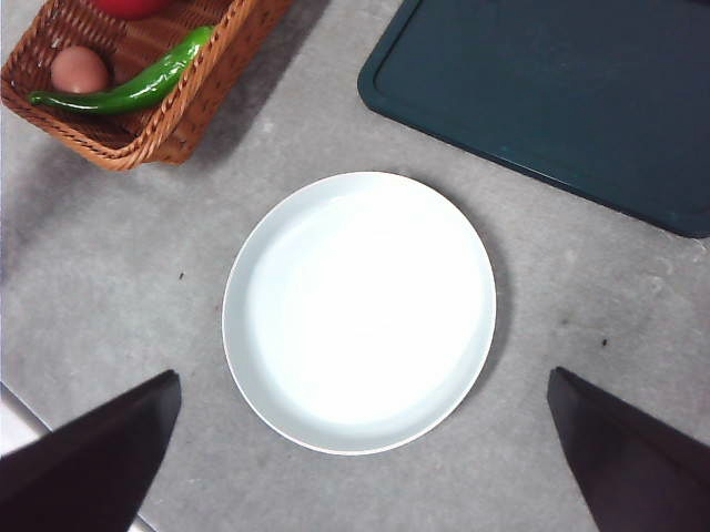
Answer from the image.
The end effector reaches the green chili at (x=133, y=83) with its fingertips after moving 7 inches to the left, 2 inches up and 13 inches forward.
